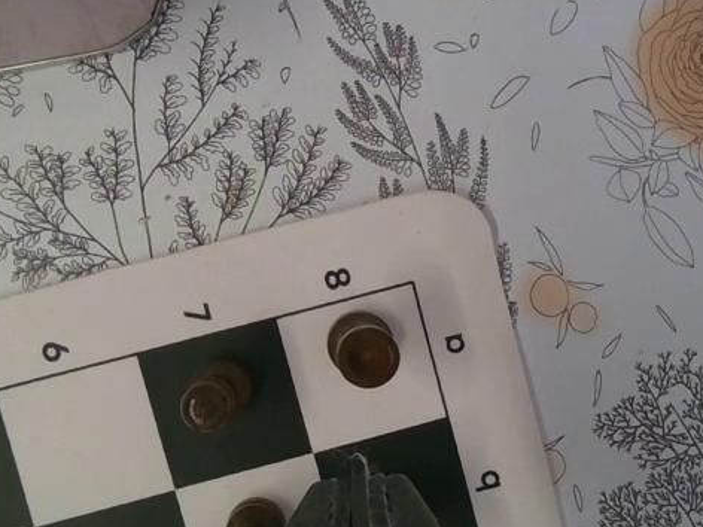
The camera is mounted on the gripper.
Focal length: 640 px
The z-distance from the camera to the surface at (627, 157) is 0.17 m.
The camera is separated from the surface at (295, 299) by 0.17 m.
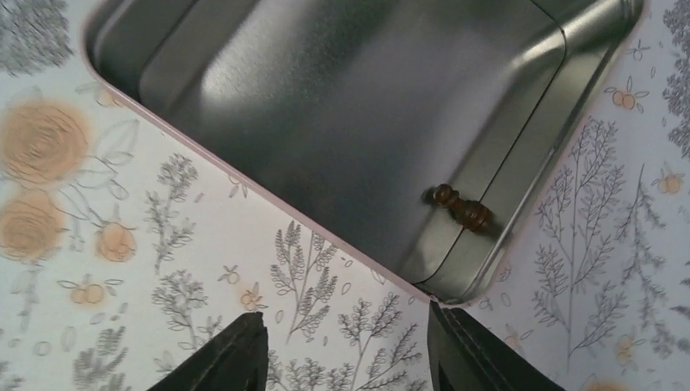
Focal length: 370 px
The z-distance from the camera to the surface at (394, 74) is 0.21 m.
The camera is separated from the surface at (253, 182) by 0.19 m.
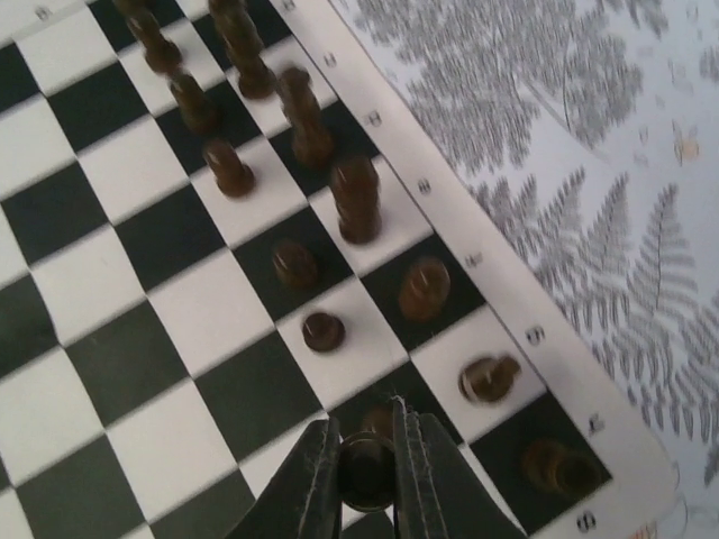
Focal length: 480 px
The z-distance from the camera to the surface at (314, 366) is 0.18 m.
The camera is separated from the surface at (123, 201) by 0.20 m.
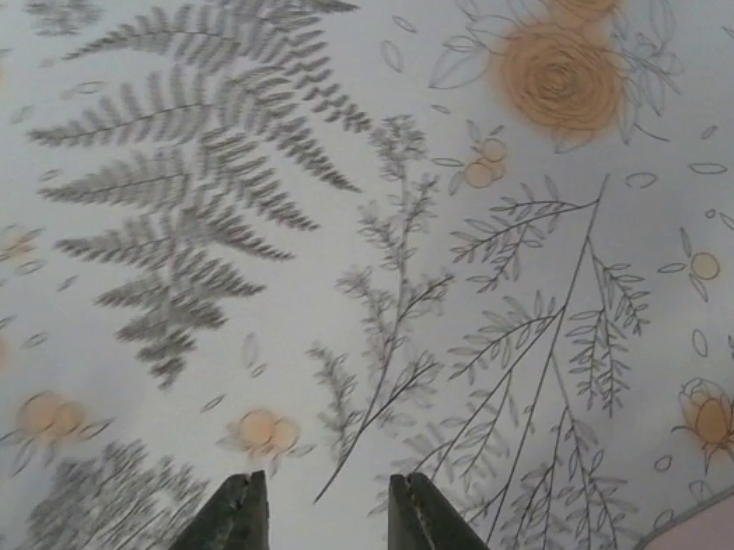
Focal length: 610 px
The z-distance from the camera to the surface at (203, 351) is 0.17 m.
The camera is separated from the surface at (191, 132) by 0.19 m.
